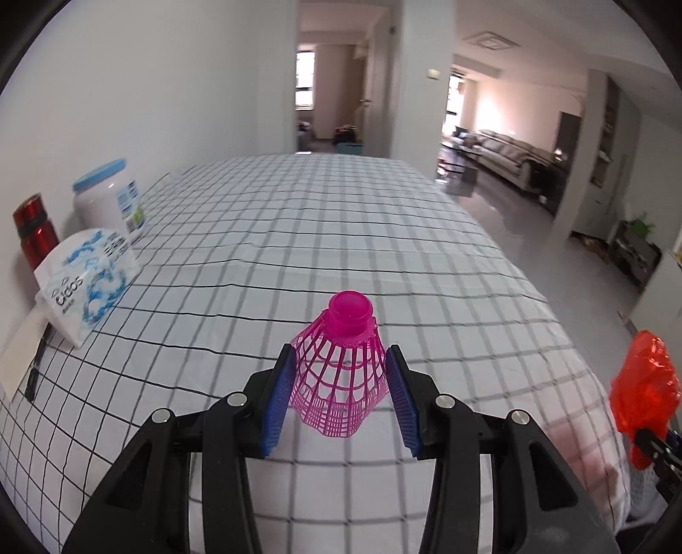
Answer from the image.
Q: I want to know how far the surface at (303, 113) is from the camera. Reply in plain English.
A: As far as I can tell, the surface at (303, 113) is 188.5 in from the camera.
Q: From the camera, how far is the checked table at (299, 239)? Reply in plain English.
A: Looking through the camera, the checked table at (299, 239) is about 15.7 in away.
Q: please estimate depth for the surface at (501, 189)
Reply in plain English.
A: From the viewpoint of this photo, the surface at (501, 189) is 137.2 in away.
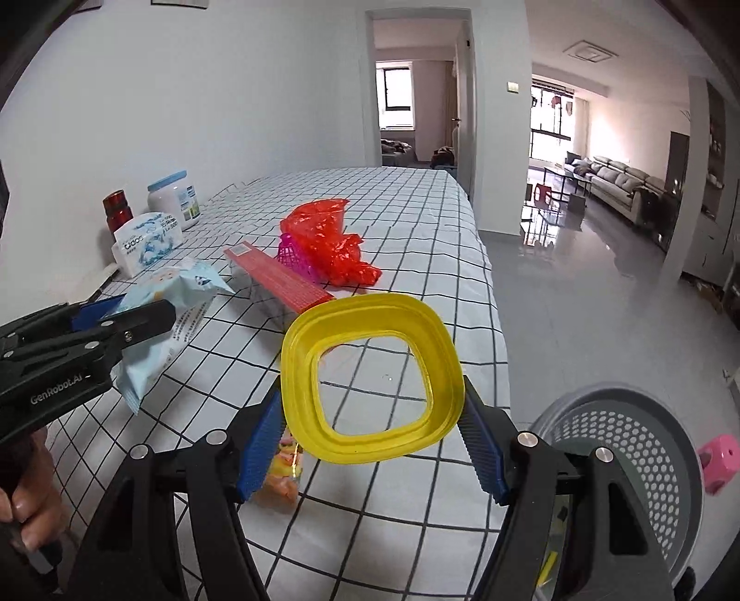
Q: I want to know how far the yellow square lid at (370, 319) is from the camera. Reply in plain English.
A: As far as I can tell, the yellow square lid at (370, 319) is 5.3 in from the camera.
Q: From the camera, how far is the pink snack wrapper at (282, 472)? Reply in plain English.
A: Looking through the camera, the pink snack wrapper at (282, 472) is about 5.9 in away.
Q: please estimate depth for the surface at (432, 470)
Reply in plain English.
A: From the viewpoint of this photo, the surface at (432, 470) is 6.5 in away.
